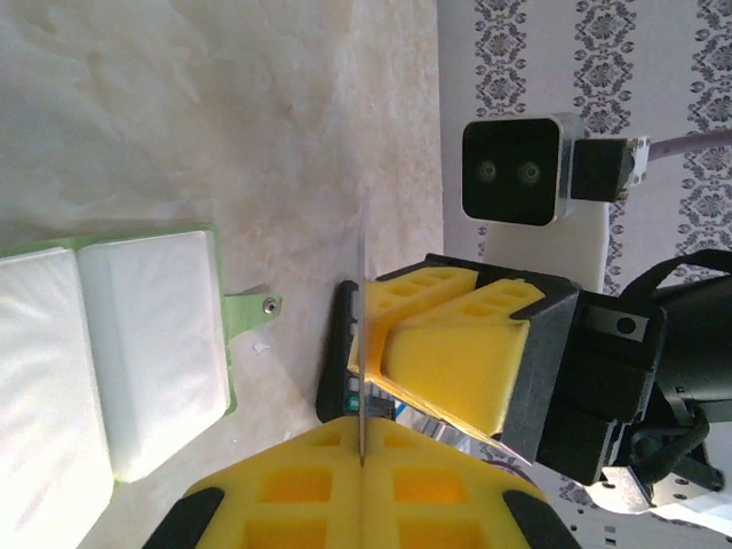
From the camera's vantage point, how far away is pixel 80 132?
17.0cm

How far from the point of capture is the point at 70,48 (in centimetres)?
16.5

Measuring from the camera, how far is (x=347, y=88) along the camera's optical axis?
36.8 centimetres

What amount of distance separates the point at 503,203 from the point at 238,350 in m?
0.164

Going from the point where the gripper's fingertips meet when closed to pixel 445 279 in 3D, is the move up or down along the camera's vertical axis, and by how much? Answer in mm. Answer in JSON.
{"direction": "up", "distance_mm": 34}

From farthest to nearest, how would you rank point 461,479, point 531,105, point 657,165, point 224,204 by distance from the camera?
point 531,105 > point 657,165 > point 224,204 > point 461,479

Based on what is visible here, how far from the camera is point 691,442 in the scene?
229 millimetres

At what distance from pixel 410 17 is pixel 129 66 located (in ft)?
1.320

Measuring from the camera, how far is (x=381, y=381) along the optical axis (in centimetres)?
13.1

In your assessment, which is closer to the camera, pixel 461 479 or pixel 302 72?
pixel 461 479

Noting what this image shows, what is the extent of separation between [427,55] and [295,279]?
40.0cm

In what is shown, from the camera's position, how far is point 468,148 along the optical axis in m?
0.186

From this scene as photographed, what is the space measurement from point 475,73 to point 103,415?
657 mm

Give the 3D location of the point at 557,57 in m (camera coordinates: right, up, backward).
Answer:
(0.271, 0.300, -0.606)

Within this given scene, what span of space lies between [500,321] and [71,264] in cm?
14.8

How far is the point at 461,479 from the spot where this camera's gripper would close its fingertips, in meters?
0.030

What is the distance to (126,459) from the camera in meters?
0.184

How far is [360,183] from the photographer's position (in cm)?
39.7

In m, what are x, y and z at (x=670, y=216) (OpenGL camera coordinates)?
(0.411, 0.081, -0.586)

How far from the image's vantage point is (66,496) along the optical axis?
16.5cm

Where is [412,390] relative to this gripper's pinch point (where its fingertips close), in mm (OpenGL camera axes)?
(14, 4, -29)

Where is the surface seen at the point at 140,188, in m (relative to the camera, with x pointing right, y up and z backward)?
(-0.095, 0.039, -0.194)

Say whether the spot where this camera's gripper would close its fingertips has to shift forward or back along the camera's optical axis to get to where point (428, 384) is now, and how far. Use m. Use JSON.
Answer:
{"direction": "forward", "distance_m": 0.028}

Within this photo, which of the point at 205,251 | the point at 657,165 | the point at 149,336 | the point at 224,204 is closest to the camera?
the point at 149,336

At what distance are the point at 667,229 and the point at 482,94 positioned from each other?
1.031 ft

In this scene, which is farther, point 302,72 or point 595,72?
point 595,72

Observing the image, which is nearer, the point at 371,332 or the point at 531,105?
the point at 371,332
